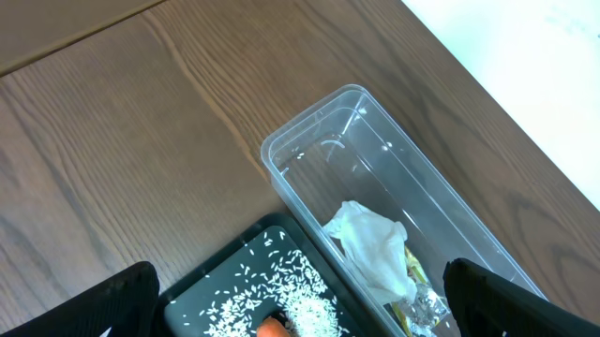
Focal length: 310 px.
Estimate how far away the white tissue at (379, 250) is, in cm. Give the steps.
True size ~ 12.9 cm
Edges: (342, 203), (415, 295)
Size in pixels = sqrt((415 - 342)**2 + (295 - 203)**2) = 117 px
Distance from the camera = focal length * true size / size in pixels = 310 * 12.9 / 117 = 34.2 cm
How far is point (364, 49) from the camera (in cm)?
46.2
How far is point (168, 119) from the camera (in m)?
0.39
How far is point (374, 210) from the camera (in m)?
0.39
